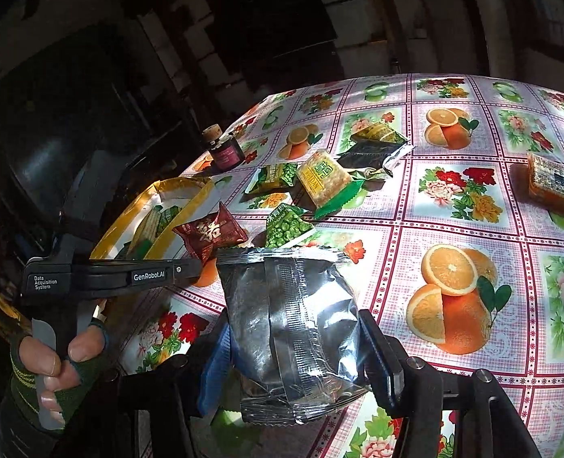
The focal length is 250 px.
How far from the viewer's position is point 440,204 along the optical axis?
0.204 m

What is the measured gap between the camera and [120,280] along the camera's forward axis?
0.421 feet

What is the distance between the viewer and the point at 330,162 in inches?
10.54

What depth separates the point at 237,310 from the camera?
10.1 cm

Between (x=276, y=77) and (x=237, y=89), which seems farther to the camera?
(x=237, y=89)

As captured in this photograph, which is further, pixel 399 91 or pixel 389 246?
pixel 399 91

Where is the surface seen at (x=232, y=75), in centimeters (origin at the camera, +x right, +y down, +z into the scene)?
(-57.8, -175.1, 239.0)

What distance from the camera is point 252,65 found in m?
2.226

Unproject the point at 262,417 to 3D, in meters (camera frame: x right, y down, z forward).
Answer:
(-0.009, 0.078, 0.082)

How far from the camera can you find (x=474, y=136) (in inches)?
9.06

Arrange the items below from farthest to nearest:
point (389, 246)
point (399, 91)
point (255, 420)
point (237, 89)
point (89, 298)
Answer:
point (237, 89) → point (399, 91) → point (389, 246) → point (89, 298) → point (255, 420)

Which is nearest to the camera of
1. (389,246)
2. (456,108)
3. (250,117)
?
(389,246)

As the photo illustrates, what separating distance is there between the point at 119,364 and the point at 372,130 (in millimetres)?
428

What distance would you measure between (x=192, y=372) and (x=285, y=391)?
3.8 centimetres

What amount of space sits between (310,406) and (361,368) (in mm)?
26

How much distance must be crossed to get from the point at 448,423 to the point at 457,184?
22.7 centimetres

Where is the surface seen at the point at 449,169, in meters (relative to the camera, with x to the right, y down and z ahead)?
(0.191, -0.073, 0.234)

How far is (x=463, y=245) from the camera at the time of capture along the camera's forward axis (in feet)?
0.538

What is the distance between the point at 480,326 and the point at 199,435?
0.710 feet

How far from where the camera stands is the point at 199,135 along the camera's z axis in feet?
5.035

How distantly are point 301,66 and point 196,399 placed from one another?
2.636m

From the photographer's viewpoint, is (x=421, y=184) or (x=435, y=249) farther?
(x=421, y=184)

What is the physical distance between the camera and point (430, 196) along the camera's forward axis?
216 millimetres
